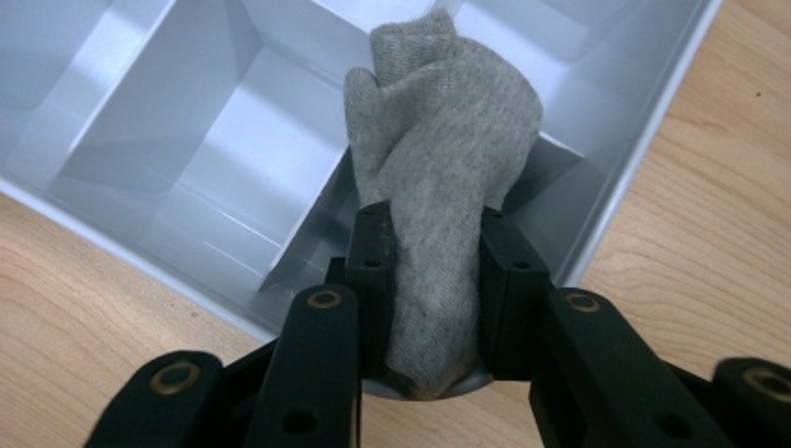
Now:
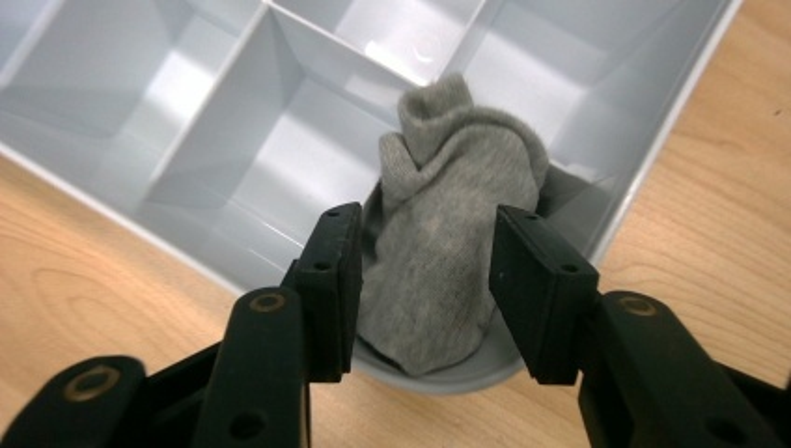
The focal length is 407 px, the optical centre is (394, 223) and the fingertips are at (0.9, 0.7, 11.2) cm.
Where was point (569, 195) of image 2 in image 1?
[558, 171]
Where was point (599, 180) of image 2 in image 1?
[592, 153]
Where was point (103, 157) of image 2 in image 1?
[22, 132]
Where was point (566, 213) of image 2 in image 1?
[554, 192]
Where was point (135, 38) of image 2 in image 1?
out of view
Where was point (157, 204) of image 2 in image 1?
[80, 181]
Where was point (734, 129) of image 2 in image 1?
[717, 111]
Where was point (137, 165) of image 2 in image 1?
[57, 138]
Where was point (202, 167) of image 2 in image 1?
[137, 140]
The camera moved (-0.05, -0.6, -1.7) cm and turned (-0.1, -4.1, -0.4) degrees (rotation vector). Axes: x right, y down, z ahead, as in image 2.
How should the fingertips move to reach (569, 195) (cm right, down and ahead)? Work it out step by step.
In image 1: (558, 171)
Lens distortion: small
Corrected for the turn = (558, 171) rotated by (0.1, 4.1, 0.4) degrees = (593, 170)
Parallax in y = 170 - 195 = -25 px
Pixels from centre = 170 - 223 = -53 px
Depth = (focal length × move down - pixels from centre × move ahead) / parallax = (407 × (-0.6) - (-53) × (-1.7)) / (-25) = (-244.2 - 90.1) / (-25) = -334.3 / (-25) = 13.4 cm
Right of the camera = (x - centre x) × depth / focal length = (569 - 394) × 13.4 / 407 = 5.8 cm
Down from the camera = (y - centre y) × depth / focal length = (195 - 223) × 13.4 / 407 = -0.9 cm
Offset = (right, down, depth) - fingertips = (5.8, -0.9, 13.4) - (0.9, 0.7, 11.2) = (4.9, -1.6, 2.2) cm
Would the fingertips close on that exact spot? no
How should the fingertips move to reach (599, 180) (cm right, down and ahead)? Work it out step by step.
In image 1: (592, 153)
Lens distortion: small
Corrected for the turn = (592, 153) rotated by (0.1, 4.1, 0.4) degrees = (630, 151)
Parallax in x = 630 - 599 = 31 px
Pixels from centre = 630 - 394 = 236 px
Depth = (focal length × move right - pixels from centre × move ahead) / parallax = (407 × (-0.05) - 236 × (-1.7)) / 31 = (-20.35 - (-401.2)) / 31 = 380.85 / 31 = 12.3 cm
Right of the camera = (x - centre x) × depth / focal length = (599 - 394) × 12.3 / 407 = 6.2 cm
Down from the camera = (y - centre y) × depth / focal length = (180 - 223) × 12.3 / 407 = -1.3 cm
Offset = (right, down, depth) - fingertips = (6.2, -1.3, 12.3) - (0.9, 0.7, 11.2) = (5.3, -2.0, 1.1) cm
Would the fingertips close on that exact spot? no
